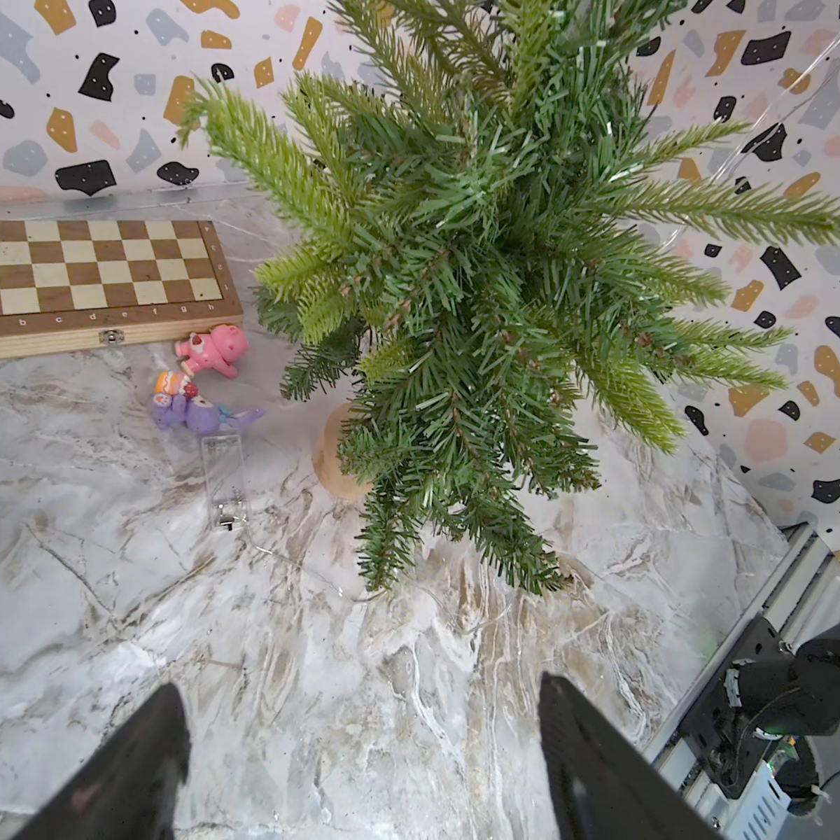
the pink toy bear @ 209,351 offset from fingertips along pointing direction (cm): 37
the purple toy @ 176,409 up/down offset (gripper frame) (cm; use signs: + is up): -7
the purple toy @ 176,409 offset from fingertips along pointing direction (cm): 30
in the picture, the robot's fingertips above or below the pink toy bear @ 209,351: below
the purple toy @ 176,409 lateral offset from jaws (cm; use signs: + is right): -16
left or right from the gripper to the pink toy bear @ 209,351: left
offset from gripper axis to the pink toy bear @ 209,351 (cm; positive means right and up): (-15, -5)
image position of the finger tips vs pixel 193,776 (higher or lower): higher
